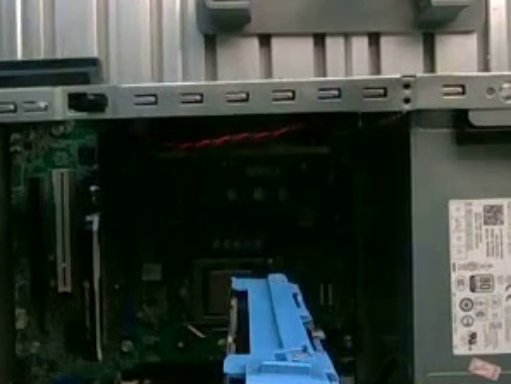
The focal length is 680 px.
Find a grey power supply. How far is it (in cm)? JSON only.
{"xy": [492, 264], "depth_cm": 33.8}
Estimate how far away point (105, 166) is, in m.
0.430
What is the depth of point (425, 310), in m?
0.339
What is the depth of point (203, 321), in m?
0.480
